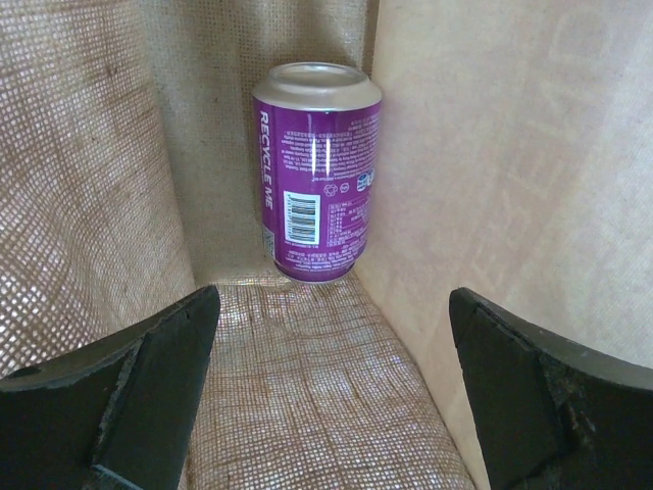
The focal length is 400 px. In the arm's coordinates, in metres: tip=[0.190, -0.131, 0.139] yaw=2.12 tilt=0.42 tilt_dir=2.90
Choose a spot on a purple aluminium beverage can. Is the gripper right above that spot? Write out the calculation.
Purple aluminium beverage can: at (316, 109)
Spot straight below the gripper: (294, 213)
Offset right in the picture ≈ 0.013 m
Offset up in the picture ≈ 0.052 m
Picture right, in the arm's axes = (cos(yaw), sin(yaw)) = (cos(2.12), sin(2.12)) = (-0.522, 0.853)
Picture up, in the arm's axes = (-sin(yaw), cos(yaw)) = (-0.853, -0.522)
Move = offset right × picture right + offset up × picture up = 0.013 × (-0.522, 0.853) + 0.052 × (-0.853, -0.522) = (-0.051, -0.016) m
New position = tip + move = (0.190, -0.131) + (-0.051, -0.016) = (0.139, -0.147) m
Distance to move = √((-0.051)² + (-0.016)²) = 0.053 m
Lined up (within 0.02 m)? 0.053 ≥ 0.02, so no
